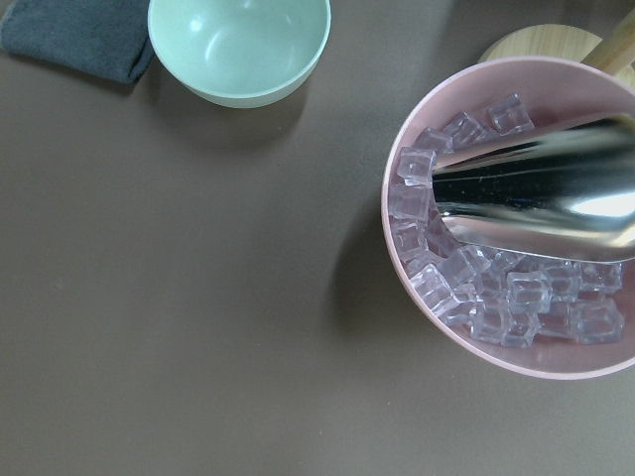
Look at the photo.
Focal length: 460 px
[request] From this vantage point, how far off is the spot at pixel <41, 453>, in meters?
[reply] 0.327 m
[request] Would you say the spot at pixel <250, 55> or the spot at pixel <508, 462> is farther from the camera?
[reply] the spot at pixel <250, 55>
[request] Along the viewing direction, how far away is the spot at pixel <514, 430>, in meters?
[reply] 0.337 m
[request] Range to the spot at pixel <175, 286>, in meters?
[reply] 0.353 m
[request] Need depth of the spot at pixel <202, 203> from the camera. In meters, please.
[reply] 0.366 m
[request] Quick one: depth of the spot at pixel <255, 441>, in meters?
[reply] 0.331 m
